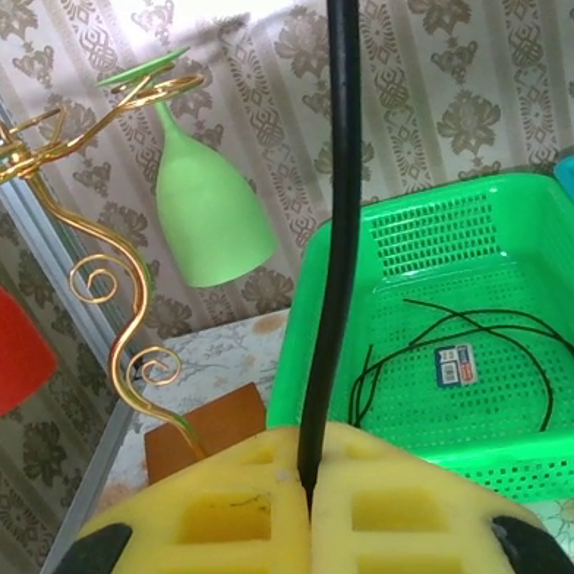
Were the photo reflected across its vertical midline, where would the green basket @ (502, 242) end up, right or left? left
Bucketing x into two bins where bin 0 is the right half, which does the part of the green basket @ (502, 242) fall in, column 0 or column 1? column 0
